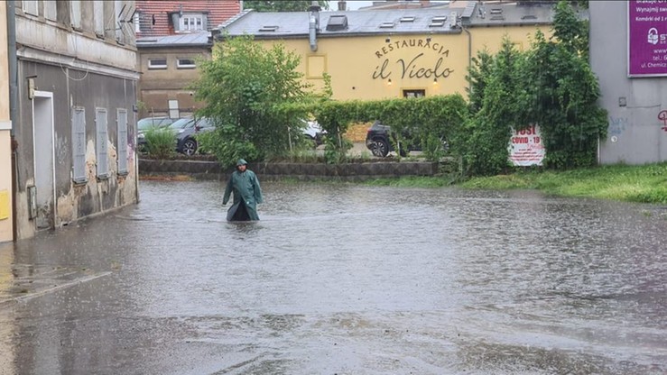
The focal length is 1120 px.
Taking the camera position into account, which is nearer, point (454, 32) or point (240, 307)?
point (240, 307)

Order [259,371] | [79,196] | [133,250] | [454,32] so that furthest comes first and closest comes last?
1. [454,32]
2. [79,196]
3. [133,250]
4. [259,371]

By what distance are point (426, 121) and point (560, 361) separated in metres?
23.8

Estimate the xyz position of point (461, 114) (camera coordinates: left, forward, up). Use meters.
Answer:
(-3.62, 31.55, 2.05)

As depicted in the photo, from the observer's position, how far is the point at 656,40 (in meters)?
28.6

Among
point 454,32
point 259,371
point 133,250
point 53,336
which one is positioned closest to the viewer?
point 259,371

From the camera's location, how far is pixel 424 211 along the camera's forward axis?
2267 centimetres

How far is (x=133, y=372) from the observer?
8.61m

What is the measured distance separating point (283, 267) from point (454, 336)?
5070 millimetres

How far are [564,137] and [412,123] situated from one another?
5.10 m

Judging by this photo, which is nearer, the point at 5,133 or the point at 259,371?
the point at 259,371

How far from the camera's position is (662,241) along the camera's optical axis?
16.7m

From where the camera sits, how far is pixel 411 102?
3256 cm

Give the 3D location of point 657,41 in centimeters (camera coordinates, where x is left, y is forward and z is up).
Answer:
(-832, 2866, 374)

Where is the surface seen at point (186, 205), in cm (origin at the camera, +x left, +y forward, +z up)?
(335, 2542, -42)

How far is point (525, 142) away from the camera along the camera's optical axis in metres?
30.1

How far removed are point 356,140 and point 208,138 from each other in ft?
15.8

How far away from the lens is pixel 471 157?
1196 inches

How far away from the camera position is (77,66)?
2164 cm

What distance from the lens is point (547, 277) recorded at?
13461 millimetres

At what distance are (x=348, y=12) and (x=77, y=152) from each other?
34324 mm

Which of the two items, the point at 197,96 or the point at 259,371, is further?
the point at 197,96

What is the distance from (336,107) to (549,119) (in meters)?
7.03
